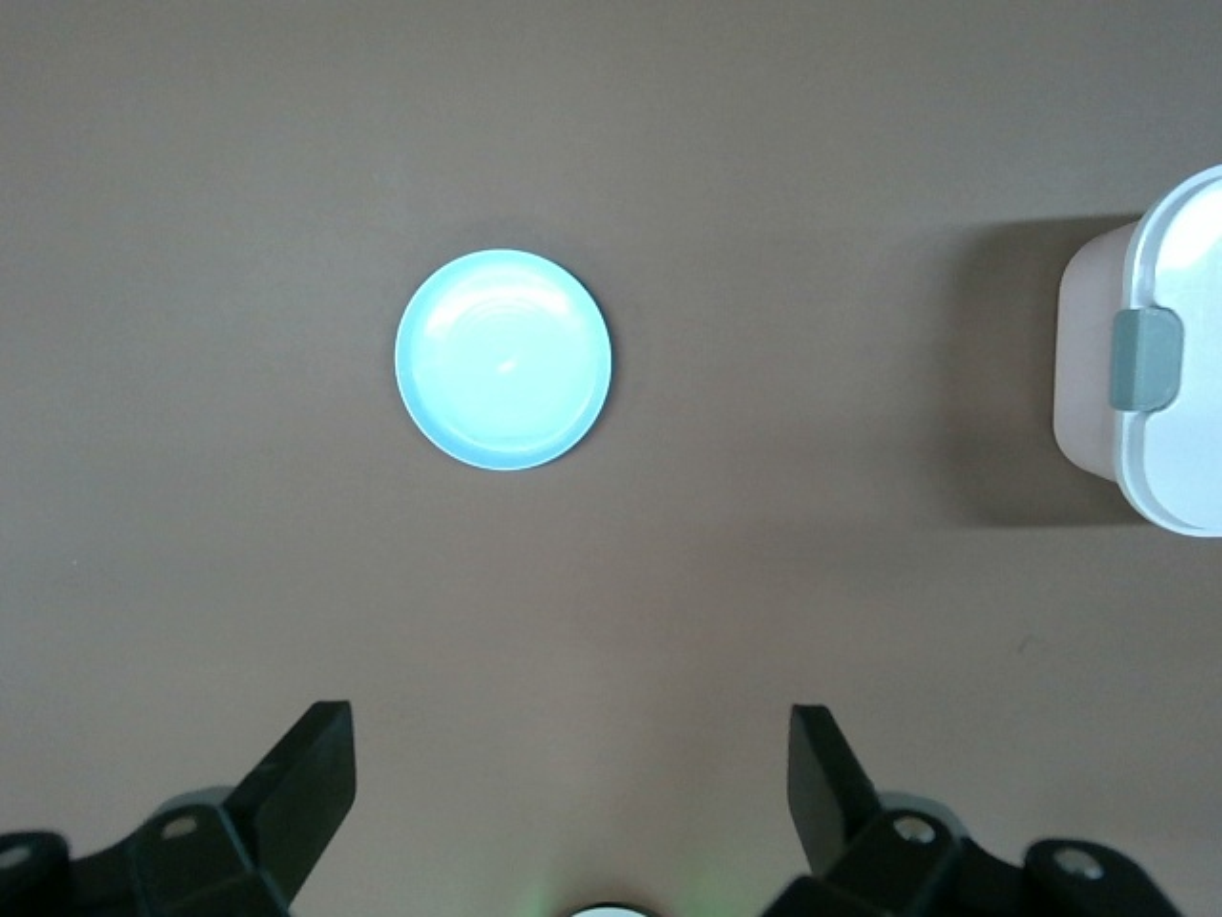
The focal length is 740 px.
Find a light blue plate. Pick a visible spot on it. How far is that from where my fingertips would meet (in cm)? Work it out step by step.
Where the fingertips would meet: pixel (570, 746), depth ≈ 16.4 cm
Light blue plate: pixel (503, 344), depth ≈ 63.4 cm
Forward = object depth - fingertip depth = 63.4 - 16.4 = 47.0 cm
Right of the fingertips ≈ -8.7 cm
Down from the fingertips ≈ -16.6 cm
Total distance = √(forward² + right² + down²) = √(47.0² + (-8.7)² + (-16.6)²) = 50.6 cm
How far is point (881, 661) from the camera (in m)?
0.667
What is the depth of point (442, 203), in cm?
62.3
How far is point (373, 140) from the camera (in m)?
0.618
